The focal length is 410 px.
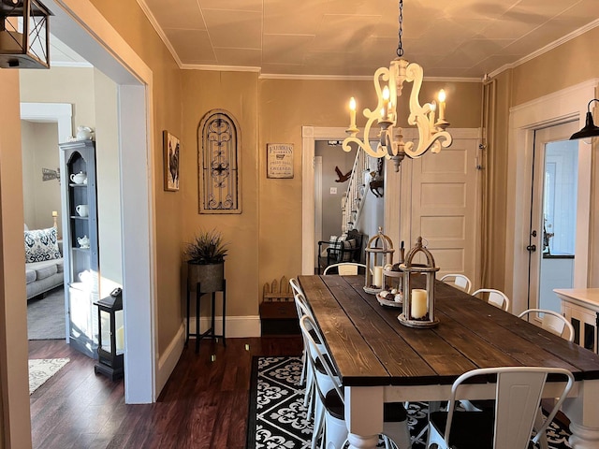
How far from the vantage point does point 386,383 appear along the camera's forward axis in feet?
4.73

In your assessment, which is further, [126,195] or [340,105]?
[340,105]

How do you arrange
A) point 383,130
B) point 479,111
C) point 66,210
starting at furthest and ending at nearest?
1. point 479,111
2. point 66,210
3. point 383,130

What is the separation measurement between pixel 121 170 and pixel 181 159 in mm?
1283

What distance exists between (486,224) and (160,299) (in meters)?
3.29

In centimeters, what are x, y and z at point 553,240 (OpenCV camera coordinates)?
(220, 14, 358)

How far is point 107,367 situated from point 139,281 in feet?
3.02

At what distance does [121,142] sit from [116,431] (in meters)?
1.78

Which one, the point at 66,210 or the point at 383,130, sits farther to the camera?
the point at 66,210

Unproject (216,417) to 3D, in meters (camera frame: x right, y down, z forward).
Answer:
(-0.52, 1.22, 2.61)

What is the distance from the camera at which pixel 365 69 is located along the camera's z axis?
160 inches

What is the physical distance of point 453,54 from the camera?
361 cm

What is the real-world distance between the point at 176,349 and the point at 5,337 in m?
2.39

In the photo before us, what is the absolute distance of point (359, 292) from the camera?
2.73 m

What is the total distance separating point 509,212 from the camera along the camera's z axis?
12.8 feet

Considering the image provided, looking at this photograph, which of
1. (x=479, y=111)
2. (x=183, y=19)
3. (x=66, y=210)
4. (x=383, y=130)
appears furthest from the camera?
(x=479, y=111)

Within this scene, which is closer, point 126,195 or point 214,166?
point 126,195

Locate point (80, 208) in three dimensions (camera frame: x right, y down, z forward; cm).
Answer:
(-190, -14, 358)

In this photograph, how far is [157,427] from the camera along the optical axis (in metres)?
2.50

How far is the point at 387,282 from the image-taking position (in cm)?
260

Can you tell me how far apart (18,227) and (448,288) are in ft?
8.27

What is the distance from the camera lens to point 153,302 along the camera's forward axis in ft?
9.27

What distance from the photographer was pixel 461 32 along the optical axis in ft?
10.2
